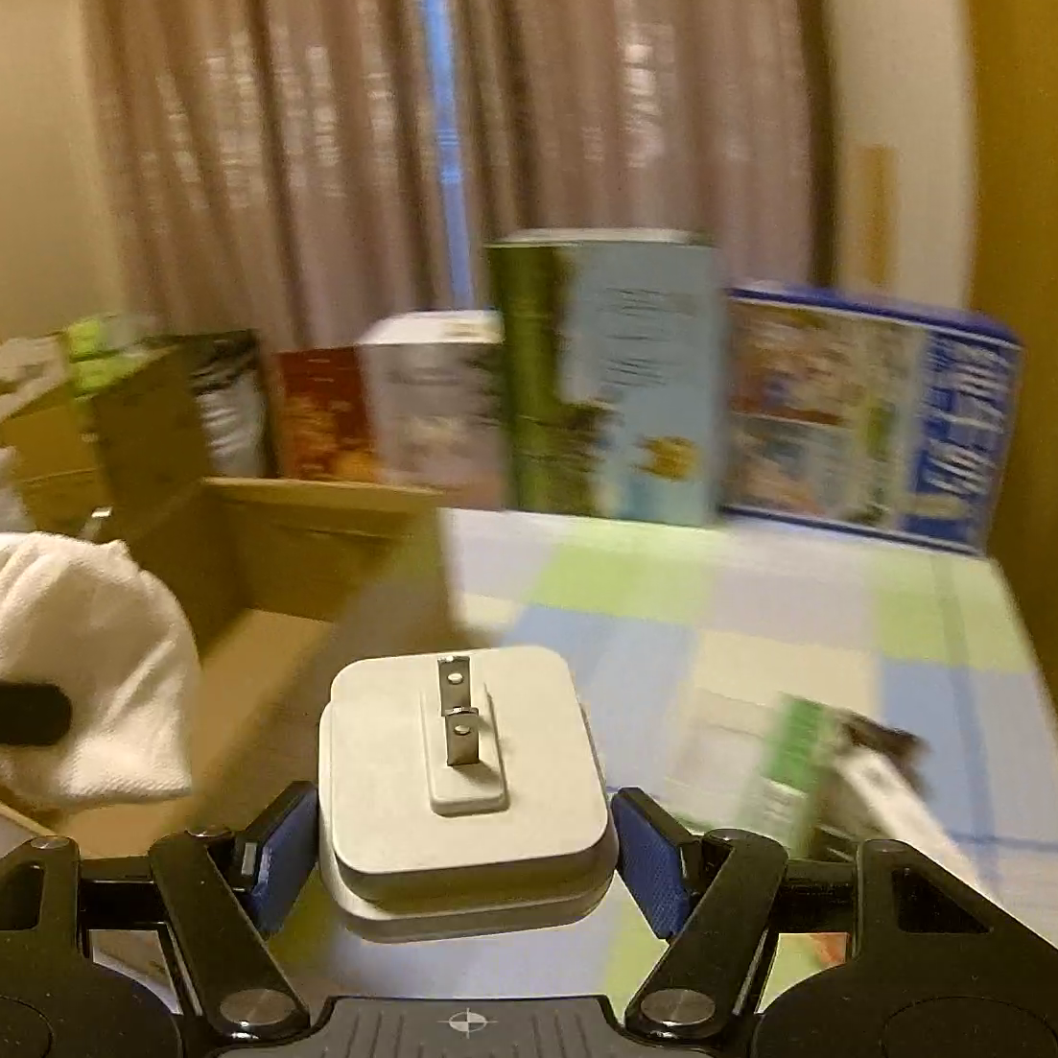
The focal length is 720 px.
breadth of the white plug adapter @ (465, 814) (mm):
51
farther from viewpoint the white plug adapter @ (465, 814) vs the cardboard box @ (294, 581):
cardboard box
